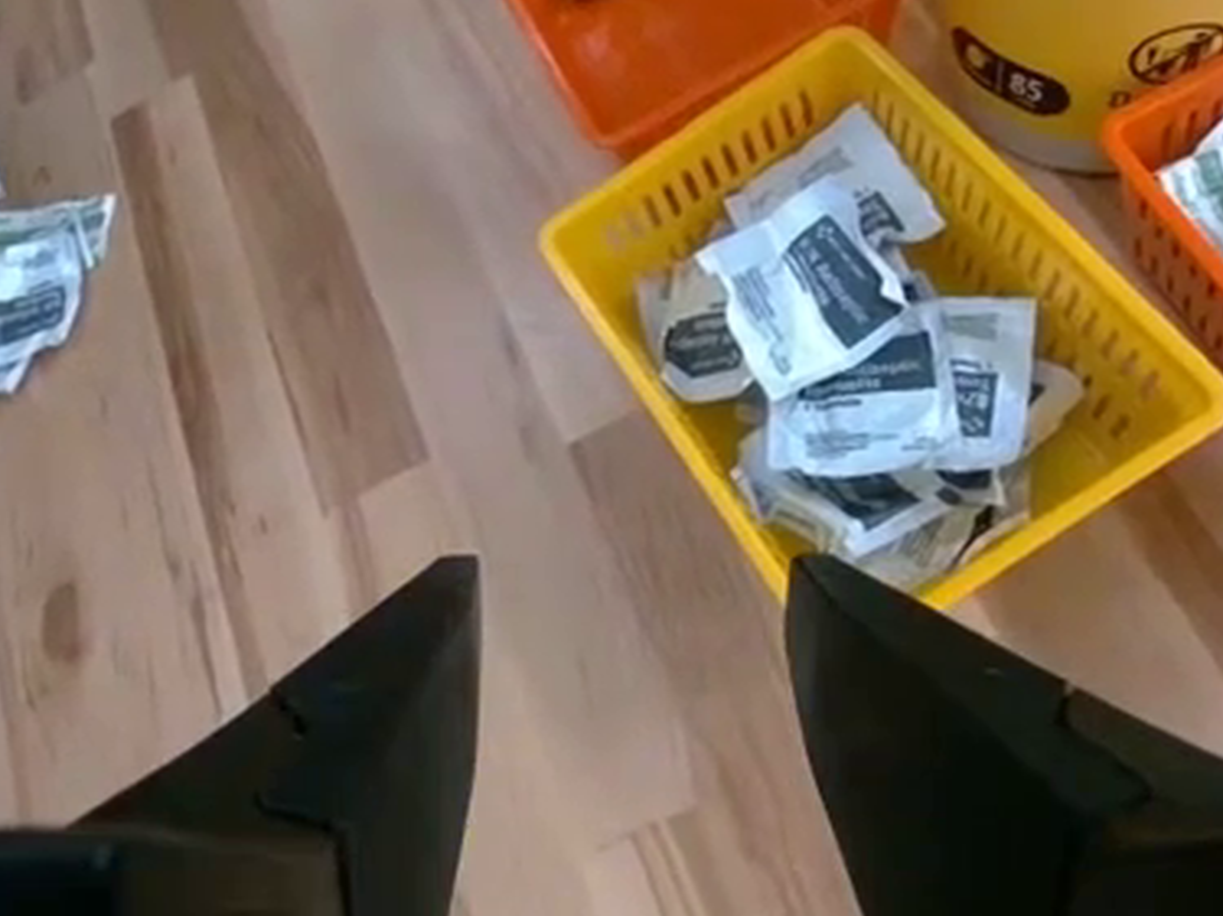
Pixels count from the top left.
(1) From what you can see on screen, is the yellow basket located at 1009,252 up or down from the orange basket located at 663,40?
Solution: down
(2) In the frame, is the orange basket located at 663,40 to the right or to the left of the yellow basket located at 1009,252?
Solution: left
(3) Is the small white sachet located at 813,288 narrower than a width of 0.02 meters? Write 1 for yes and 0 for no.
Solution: 0
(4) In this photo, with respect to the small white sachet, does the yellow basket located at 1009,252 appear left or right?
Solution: right
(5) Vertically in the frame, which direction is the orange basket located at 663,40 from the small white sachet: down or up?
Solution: up
